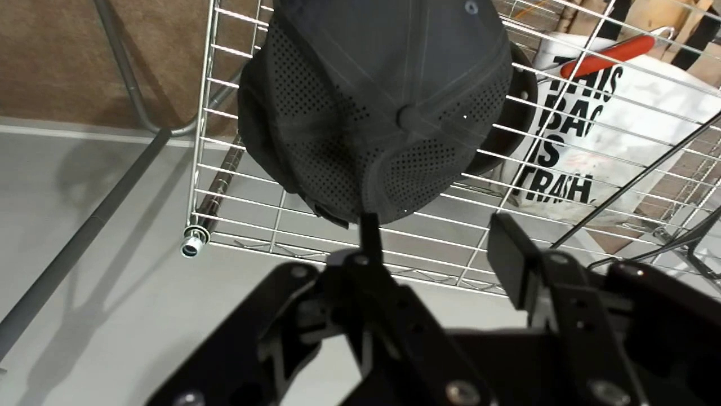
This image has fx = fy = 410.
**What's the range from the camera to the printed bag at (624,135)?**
72.5 centimetres

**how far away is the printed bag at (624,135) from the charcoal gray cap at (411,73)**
65.4 centimetres

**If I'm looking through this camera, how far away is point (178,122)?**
138.7 centimetres

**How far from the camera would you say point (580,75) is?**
64.7 centimetres

